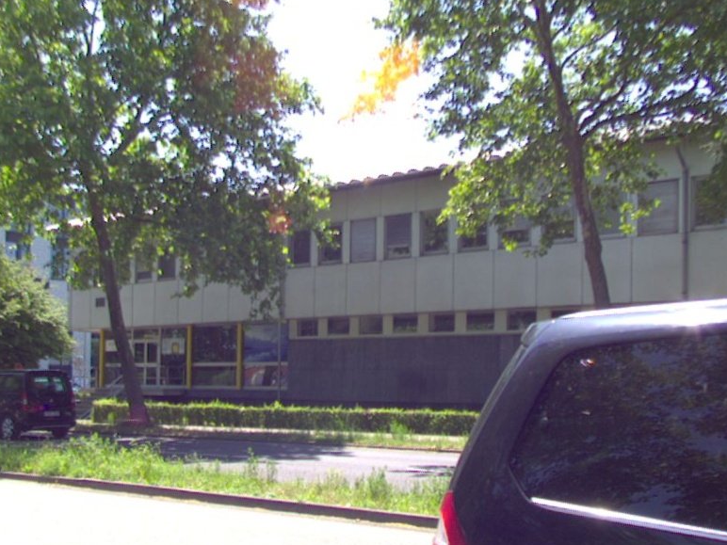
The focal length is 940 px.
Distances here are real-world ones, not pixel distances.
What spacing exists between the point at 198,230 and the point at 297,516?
1451 centimetres

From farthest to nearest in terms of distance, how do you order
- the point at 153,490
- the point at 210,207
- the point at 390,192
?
the point at 390,192 → the point at 210,207 → the point at 153,490

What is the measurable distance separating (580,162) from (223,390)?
23.8 m

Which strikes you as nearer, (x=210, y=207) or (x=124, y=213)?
(x=210, y=207)

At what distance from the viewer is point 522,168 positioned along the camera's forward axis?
65.8 ft

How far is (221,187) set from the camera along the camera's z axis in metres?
24.8

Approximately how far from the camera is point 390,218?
33.8 metres

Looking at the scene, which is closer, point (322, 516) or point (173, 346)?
point (322, 516)

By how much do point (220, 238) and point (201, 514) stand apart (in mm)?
14138

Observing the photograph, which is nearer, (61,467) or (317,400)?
(61,467)

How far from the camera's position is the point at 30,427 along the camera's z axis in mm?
22358

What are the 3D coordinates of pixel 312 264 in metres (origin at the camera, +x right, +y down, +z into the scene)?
(-1.98, -0.30, 35.54)

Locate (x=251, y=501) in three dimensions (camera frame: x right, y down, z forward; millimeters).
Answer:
(-1329, 2630, 10879)

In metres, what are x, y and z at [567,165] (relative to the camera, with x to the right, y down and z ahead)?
(4.28, -2.18, 20.69)

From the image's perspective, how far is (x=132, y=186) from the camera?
85.2 feet

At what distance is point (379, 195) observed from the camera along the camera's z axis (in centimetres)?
3413

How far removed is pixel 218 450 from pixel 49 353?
104ft

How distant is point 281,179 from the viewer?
28060 millimetres

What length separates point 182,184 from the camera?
972 inches

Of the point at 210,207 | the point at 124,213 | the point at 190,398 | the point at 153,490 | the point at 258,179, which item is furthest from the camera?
the point at 190,398

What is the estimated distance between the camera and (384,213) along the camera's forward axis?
111 feet

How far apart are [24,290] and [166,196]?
25.2m

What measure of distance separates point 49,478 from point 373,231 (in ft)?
71.5
